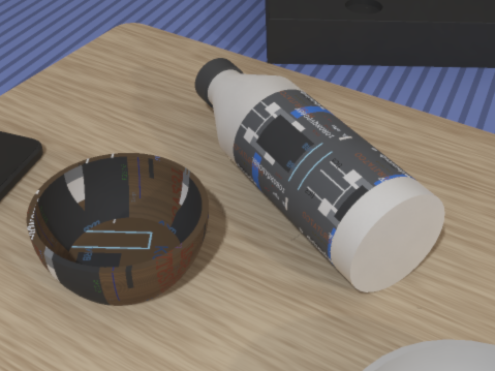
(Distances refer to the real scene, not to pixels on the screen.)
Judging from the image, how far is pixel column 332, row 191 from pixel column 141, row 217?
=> ~4 inches
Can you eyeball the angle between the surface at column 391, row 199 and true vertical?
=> ~77°
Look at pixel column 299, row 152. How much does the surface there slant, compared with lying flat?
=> ~38°
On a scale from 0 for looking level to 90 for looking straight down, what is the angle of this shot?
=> ~40°
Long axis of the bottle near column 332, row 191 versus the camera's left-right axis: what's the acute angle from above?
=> ~58°
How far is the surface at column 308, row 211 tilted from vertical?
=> ~14°
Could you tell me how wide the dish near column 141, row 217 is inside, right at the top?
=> ~3 inches
